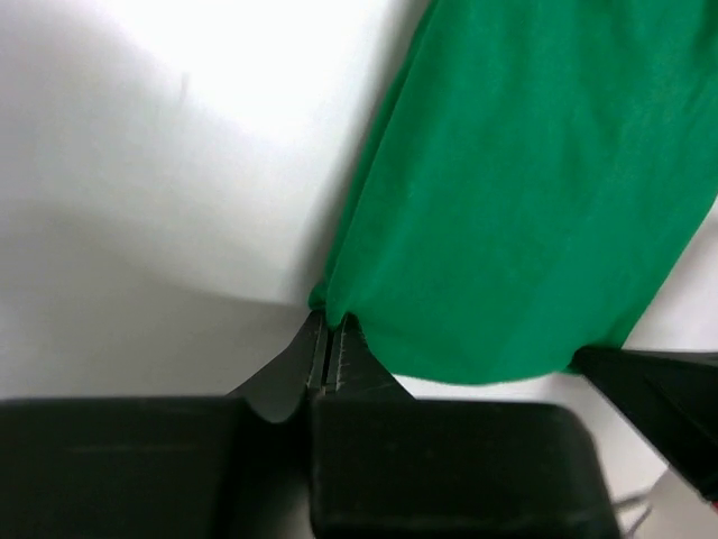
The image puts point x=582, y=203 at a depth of 19 cm.
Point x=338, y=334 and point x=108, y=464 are 9 cm apart.
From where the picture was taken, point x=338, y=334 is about 12 cm away.
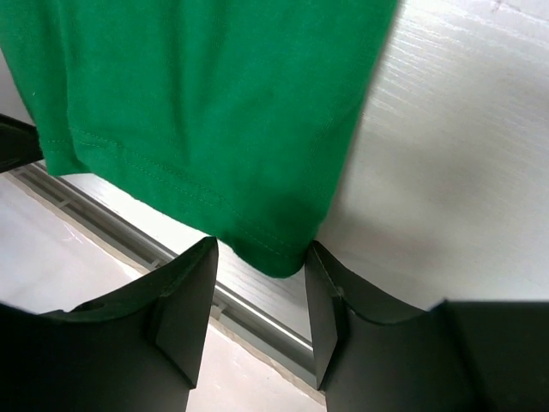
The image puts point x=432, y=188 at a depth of 11 cm.
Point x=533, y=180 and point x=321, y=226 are 7 cm apart.
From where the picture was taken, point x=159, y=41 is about 14 cm away.
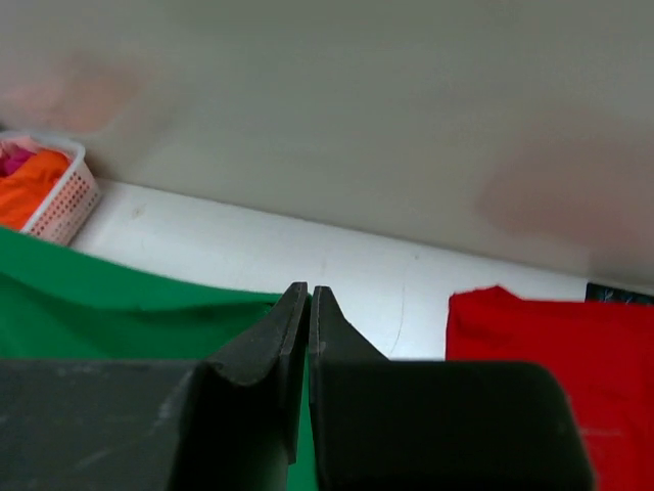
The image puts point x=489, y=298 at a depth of 49 cm.
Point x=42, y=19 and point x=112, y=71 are 8 cm apart.
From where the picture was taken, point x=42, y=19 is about 44 cm away.
